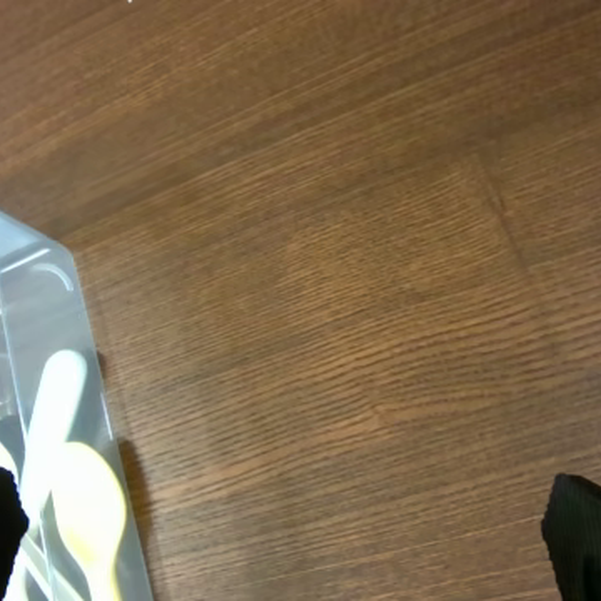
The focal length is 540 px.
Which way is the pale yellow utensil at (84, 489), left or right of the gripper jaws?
left
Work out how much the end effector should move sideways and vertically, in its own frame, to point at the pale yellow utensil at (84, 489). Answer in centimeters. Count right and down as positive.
(-8.7, 10.3)
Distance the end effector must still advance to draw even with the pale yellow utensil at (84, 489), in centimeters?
10.7
